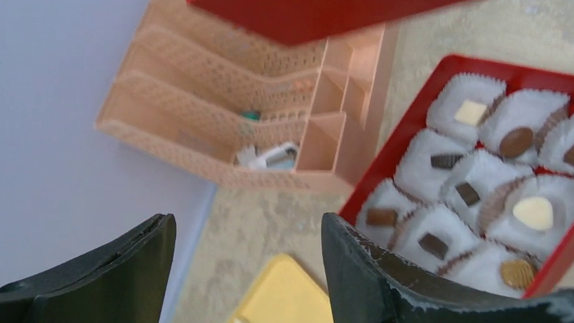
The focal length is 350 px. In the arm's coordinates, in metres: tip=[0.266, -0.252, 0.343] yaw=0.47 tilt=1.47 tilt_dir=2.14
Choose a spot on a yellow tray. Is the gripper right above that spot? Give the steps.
Yellow tray: pixel (282, 307)
Where the gripper would land: (477, 321)
Offset right in the picture: about -0.248 m
Offset up in the picture: about 0.051 m
Picture right, in the arm's axes = (cos(yaw), sin(yaw)) = (cos(0.47), sin(0.47)) = (0.892, 0.453)
Picture up, in the arm's axes = (-sin(yaw), cos(yaw)) = (-0.453, 0.892)
Move = offset right * picture right + offset up * picture up = -0.248 * (0.892, 0.453) + 0.051 * (-0.453, 0.892) = (-0.244, -0.067) m
Goal = tip + move = (0.266, -0.252) + (-0.244, -0.067) = (0.022, -0.319) m
Distance to move = sqrt((-0.244)^2 + (-0.067)^2) = 0.253 m
Lined up (within 0.02 m)? 0.253 >= 0.02, so no
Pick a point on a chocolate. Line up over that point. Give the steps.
Chocolate: pixel (518, 140)
Where the gripper would land: (477, 321)
Offset right in the picture: about 0.095 m
Offset up in the picture: about 0.164 m
Picture right, in the arm's axes = (cos(yaw), sin(yaw)) = (cos(0.47), sin(0.47)) = (0.892, 0.453)
Picture up, in the arm's axes = (-sin(yaw), cos(yaw)) = (-0.453, 0.892)
Move = offset right * picture right + offset up * picture up = 0.095 * (0.892, 0.453) + 0.164 * (-0.453, 0.892) = (0.010, 0.189) m
Goal = tip + move = (0.266, -0.252) + (0.010, 0.189) = (0.276, -0.063) m
Distance to move = sqrt(0.010^2 + 0.189^2) = 0.189 m
Lined up already (within 0.02 m)? 0.189 >= 0.02, so no
